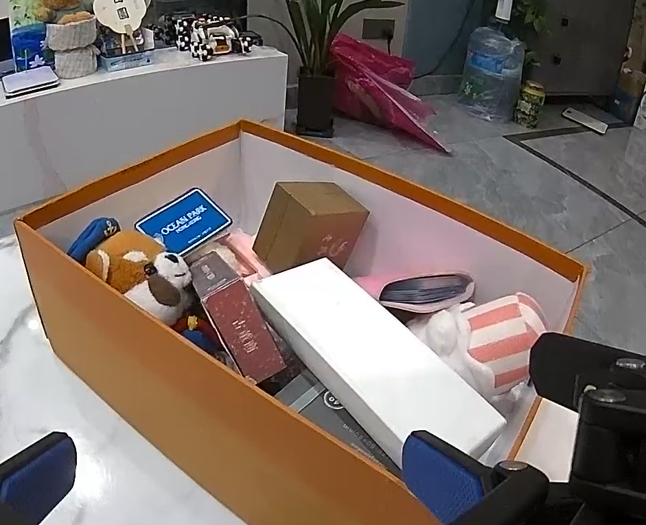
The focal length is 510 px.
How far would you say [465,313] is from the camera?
30.7 centimetres

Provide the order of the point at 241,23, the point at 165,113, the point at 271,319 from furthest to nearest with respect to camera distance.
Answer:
the point at 241,23 > the point at 165,113 > the point at 271,319

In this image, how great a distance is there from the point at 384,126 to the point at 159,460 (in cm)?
172.8

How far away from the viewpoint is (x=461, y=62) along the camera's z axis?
7.720 feet

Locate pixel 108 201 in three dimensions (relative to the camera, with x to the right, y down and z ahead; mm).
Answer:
(-144, -44, 328)

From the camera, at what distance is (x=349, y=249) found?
38.3 centimetres

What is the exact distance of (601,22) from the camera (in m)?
2.312

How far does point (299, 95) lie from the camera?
65.54 inches

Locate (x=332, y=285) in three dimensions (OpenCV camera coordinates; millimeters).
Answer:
(6, 14, 312)

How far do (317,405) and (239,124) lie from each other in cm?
25.3

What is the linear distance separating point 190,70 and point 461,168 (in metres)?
0.927

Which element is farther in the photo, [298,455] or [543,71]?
[543,71]

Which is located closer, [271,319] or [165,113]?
[271,319]

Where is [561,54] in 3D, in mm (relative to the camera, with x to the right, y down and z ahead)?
(1227, -1051, 2236)

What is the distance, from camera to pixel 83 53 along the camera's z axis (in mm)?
1196

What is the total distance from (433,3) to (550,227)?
1201mm

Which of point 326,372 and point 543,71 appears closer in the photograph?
point 326,372

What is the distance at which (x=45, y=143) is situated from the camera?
1.175 meters

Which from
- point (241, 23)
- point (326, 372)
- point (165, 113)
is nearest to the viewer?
point (326, 372)

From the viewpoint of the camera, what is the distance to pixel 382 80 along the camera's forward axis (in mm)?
1670

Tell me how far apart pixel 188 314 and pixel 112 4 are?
1301mm

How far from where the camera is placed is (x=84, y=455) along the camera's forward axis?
0.896 ft

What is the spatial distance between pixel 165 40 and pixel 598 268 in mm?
1469
